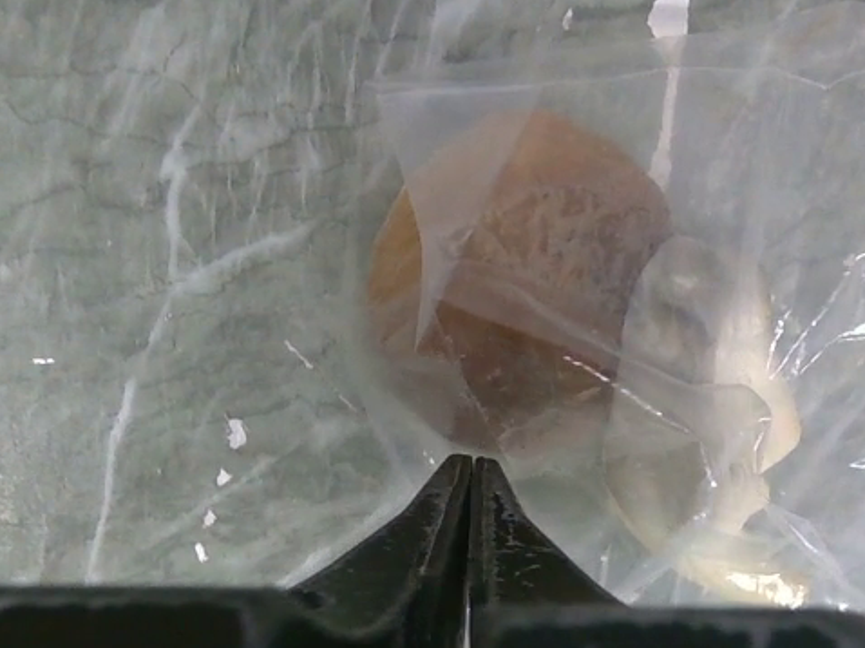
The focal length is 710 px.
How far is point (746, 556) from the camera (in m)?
0.194
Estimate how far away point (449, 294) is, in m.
0.152
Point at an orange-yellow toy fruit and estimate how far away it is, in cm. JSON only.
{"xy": [565, 230], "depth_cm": 15.5}
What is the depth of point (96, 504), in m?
0.150
